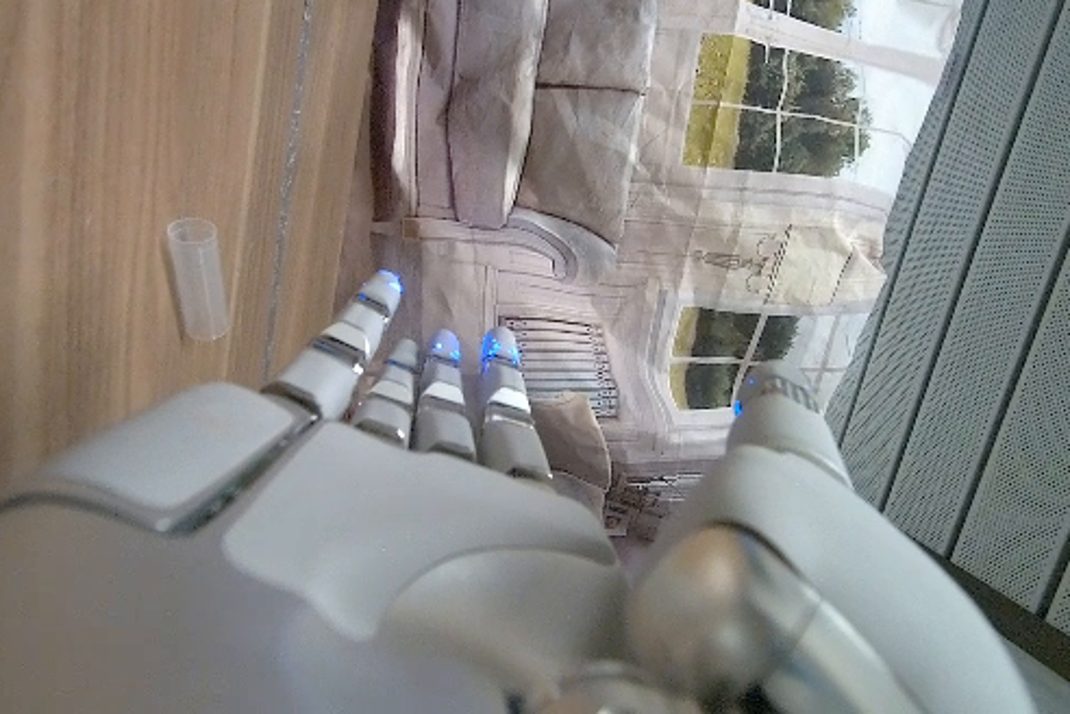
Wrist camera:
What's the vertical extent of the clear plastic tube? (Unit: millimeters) Its top is 19 millimeters up.
